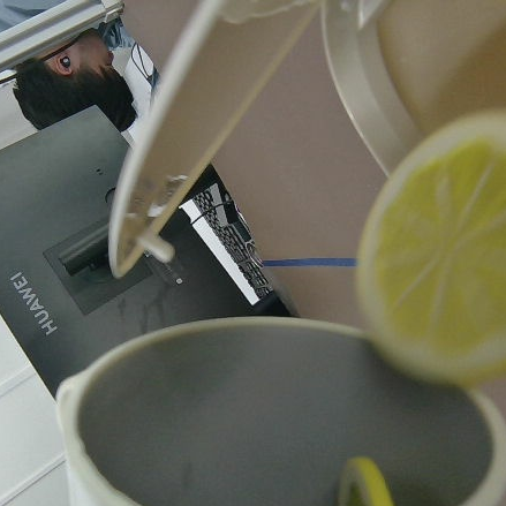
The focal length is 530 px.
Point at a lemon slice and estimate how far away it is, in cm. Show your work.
Location: (477, 248)
Edges: (471, 115), (471, 385)
Span in pixels = 385 − 115 = 270 px
Real span ≈ 6.8 cm
Depth = focal length × real span / span in pixels = 530 × 6.8 / 270 = 13.3 cm
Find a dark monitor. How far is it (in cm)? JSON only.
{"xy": [57, 277], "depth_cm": 80.4}
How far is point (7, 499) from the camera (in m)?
2.443
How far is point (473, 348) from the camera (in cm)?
13.0
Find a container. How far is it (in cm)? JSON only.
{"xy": [229, 427], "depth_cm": 14.6}
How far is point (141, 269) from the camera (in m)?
0.822
